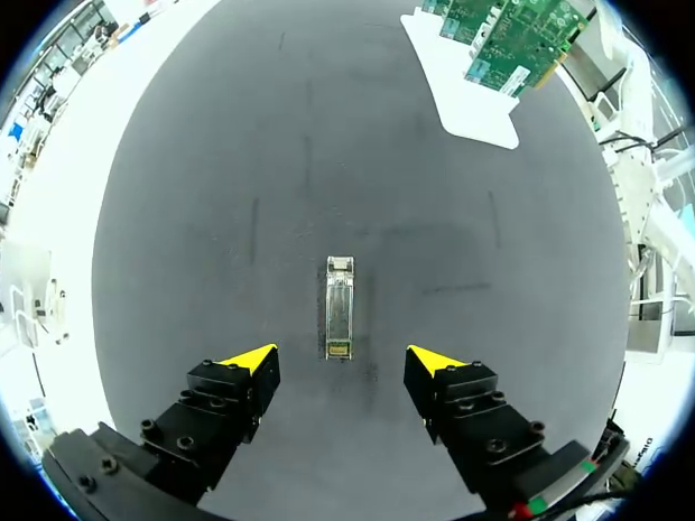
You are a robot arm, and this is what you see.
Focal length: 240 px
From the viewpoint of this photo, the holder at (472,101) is 150 millimeters away.
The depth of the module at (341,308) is 129 millimeters.
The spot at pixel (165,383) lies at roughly 117 millimeters from the camera.
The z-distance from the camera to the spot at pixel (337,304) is 130 millimeters.
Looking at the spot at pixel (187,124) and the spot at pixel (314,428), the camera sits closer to the spot at pixel (314,428).
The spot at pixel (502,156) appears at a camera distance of 154 millimeters.
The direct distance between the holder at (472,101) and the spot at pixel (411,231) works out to 141 millimeters.
